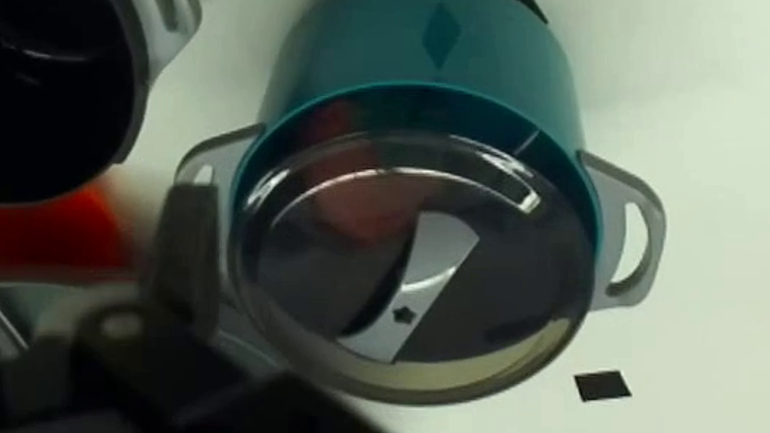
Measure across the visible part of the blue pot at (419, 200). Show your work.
Real size ≈ 12.6 cm
Edge pixels: (236, 308), (573, 93)
Size in the image = √((573 - 236)² + (308 - 93)²) = 400 px
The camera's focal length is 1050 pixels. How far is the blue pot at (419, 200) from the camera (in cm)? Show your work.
Depth = focal length · real size / size in the image = 1050 · 12.6 / 400 = 33.1 cm
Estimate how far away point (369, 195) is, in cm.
30.5
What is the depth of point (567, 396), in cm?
47.5
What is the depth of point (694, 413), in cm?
47.1
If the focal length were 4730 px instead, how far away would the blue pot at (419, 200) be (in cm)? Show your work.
Depth = focal length · real size / size in the image = 4730 · 12.6 / 400 = 149.0 cm
